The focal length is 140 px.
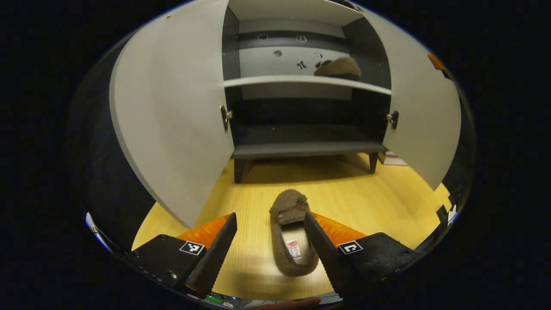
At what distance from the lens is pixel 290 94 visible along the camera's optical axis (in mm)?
412

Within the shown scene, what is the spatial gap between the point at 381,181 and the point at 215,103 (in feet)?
1.588

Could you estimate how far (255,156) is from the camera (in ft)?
0.996

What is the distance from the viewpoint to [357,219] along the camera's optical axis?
236 millimetres

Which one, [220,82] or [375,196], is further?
[375,196]

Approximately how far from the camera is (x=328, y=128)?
0.399 metres

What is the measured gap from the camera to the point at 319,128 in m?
0.405

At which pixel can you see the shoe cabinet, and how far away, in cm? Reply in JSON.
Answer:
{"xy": [301, 148], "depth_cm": 30.4}

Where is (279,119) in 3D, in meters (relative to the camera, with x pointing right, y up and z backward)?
(0.016, 0.144, -0.451)

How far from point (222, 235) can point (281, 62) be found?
0.528 metres

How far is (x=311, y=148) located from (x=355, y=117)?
28.8 cm

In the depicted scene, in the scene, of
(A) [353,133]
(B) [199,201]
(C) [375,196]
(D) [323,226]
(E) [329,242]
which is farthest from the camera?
(A) [353,133]

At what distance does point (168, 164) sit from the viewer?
12.0 centimetres

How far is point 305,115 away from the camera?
1.458 ft

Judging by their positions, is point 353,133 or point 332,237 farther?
point 353,133

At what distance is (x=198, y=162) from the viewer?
0.178 meters

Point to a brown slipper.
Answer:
(289, 234)

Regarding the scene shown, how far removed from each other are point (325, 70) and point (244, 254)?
524mm

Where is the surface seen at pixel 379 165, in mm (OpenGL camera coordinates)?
(372, -35, -382)
